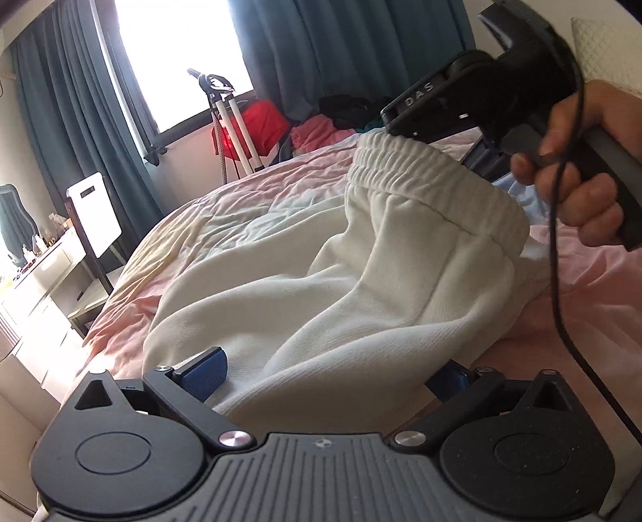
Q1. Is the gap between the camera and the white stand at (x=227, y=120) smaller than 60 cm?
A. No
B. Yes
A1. A

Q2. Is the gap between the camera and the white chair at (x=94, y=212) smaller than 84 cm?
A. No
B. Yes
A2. A

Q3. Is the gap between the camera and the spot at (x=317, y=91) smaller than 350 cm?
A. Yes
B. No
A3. A

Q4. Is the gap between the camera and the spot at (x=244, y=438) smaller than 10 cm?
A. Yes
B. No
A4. A

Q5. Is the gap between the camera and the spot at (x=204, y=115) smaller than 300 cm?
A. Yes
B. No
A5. A

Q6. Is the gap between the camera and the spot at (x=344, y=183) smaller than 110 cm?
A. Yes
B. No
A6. A

